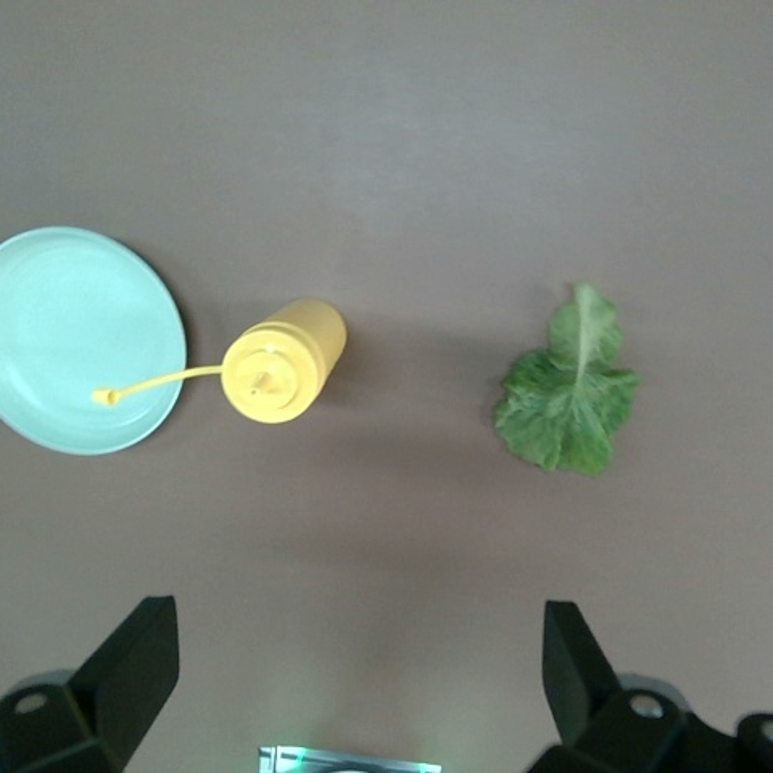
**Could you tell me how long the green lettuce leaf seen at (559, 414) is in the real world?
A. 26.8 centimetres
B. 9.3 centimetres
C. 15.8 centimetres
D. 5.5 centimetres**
C

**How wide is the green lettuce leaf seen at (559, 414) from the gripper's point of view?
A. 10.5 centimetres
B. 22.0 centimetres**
A

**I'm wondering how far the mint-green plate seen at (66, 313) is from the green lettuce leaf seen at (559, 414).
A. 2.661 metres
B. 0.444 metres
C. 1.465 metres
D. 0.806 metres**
B

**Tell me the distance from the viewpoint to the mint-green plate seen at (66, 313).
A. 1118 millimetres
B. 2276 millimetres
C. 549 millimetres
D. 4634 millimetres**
C

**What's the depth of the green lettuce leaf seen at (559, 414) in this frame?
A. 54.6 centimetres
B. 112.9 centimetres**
A

